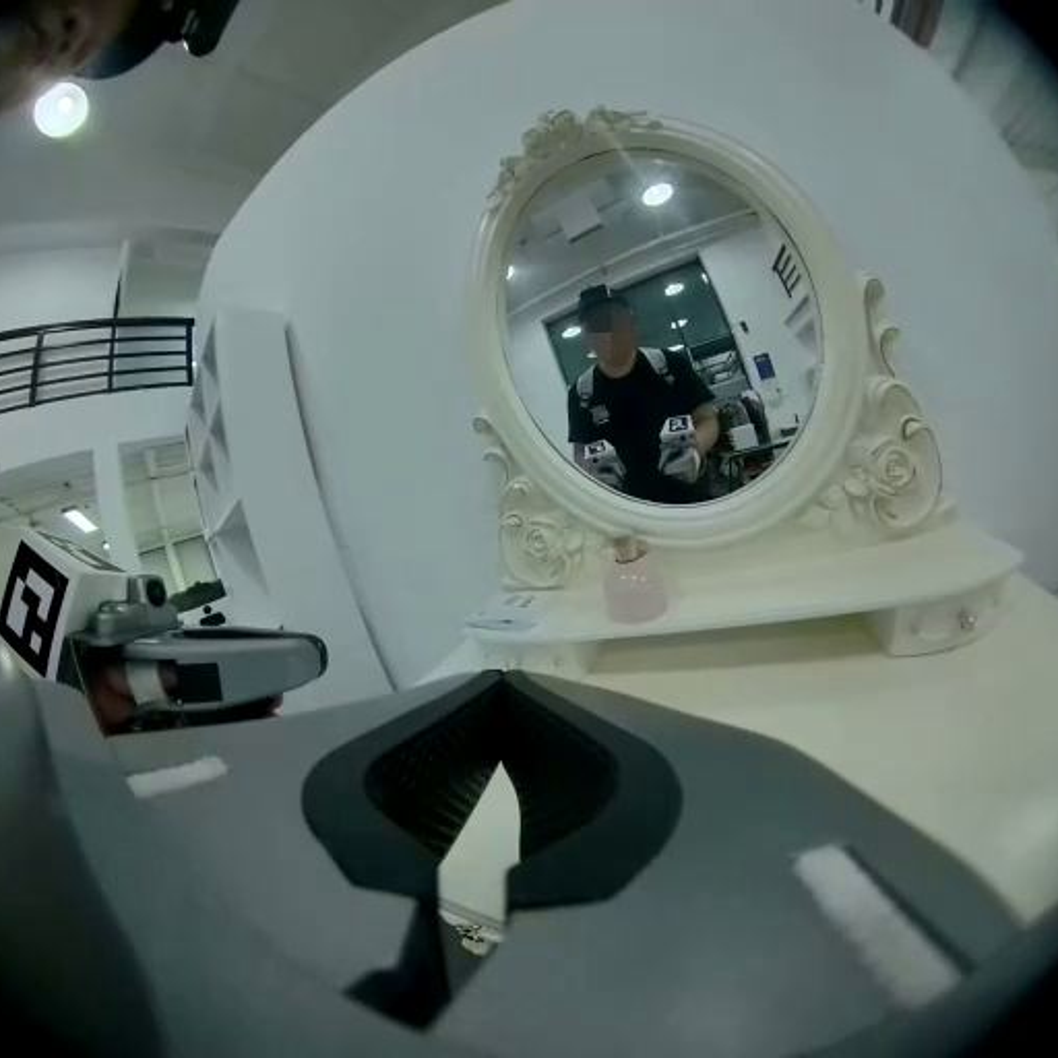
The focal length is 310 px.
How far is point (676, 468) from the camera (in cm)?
40.4
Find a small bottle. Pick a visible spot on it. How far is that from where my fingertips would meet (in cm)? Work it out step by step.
Where the fingertips would meet: at (494, 672), depth ≈ 10.7 cm
Small bottle: at (631, 585), depth ≈ 34.9 cm
Ahead = object depth - fingertip depth = 34.9 - 10.7 = 24.2 cm
Right of the fingertips ≈ 14.3 cm
Down from the fingertips ≈ 1.8 cm
Distance = sqrt(ahead^2 + right^2 + down^2) = sqrt(24.2^2 + 14.3^2 + 1.8^2) = 28.2 cm
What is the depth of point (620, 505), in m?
0.418
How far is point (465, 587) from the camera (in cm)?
66.2
